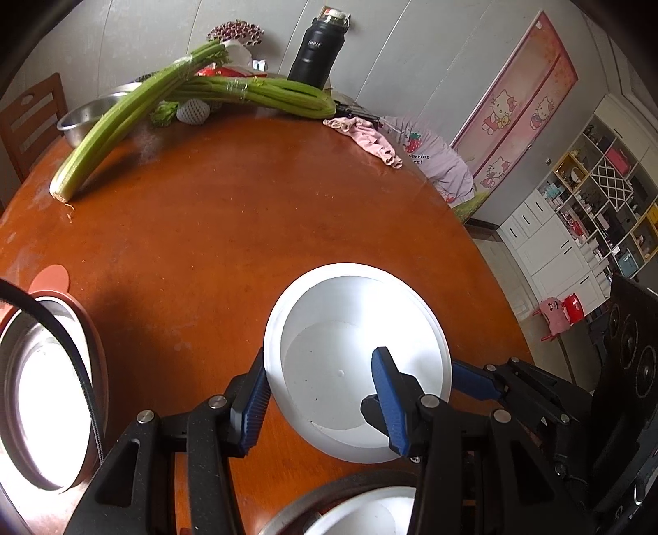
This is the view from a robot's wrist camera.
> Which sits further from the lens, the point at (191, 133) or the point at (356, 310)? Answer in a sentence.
That would be the point at (191, 133).
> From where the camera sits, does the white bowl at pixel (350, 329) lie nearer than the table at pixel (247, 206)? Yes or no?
yes
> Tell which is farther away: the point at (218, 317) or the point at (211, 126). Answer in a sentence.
I'd go with the point at (211, 126).
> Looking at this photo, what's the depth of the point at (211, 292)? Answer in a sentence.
It's roughly 19.6 cm from the lens.
